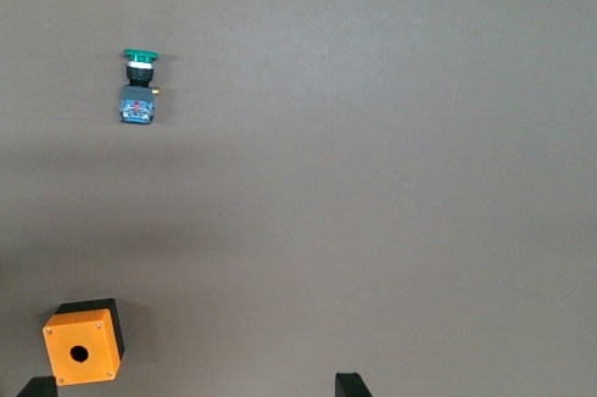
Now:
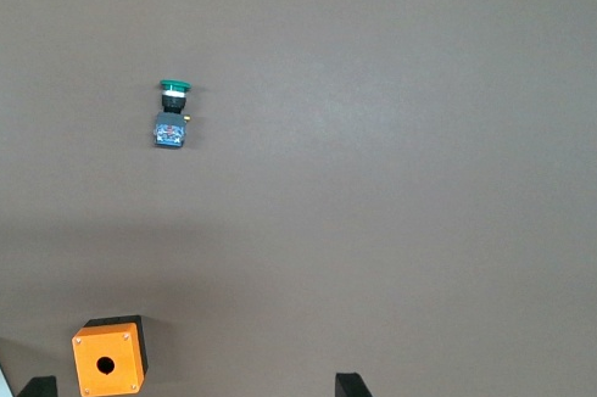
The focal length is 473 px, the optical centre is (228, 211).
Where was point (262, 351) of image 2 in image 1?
[241, 331]
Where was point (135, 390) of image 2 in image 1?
[111, 376]
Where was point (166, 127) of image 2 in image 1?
[132, 102]
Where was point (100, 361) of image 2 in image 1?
[73, 350]
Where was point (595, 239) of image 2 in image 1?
[582, 213]
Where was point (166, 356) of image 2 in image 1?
[143, 338]
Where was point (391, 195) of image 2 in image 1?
[376, 171]
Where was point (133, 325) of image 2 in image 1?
[106, 312]
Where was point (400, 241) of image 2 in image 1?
[383, 219]
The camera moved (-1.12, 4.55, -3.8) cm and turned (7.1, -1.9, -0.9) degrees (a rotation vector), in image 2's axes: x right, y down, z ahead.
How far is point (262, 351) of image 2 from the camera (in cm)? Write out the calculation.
Same point in image 1: (241, 331)
Lens distortion: small
Corrected for the turn = (241, 331) rotated by (-7.1, 1.9, 0.9) degrees = (255, 396)
Shift in y = 396 - 351 = 45 px
Pixels from centre = 396 - 211 = 185 px
Depth = (focal length · move down - pixels from centre · move ahead) / shift = (473 · 4.55 - 185 · (-3.8)) / 45 = (2152.15 - (-703)) / 45 = 2855.15 / 45 = 63.4 cm
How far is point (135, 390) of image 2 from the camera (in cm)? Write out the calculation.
Same point in image 1: (111, 376)
Lens distortion: small
Corrected for the turn = (111, 376) rotated by (-7.1, 1.9, 0.9) degrees = (119, 442)
Shift in y = 442 - 390 = 52 px
Pixels from centre = 442 - 211 = 231 px
Depth = (focal length · move down - pixels from centre · move ahead) / shift = (473 · 4.55 - 231 · (-3.8)) / 52 = (2152.15 - (-877.8)) / 52 = 3029.95 / 52 = 58.3 cm
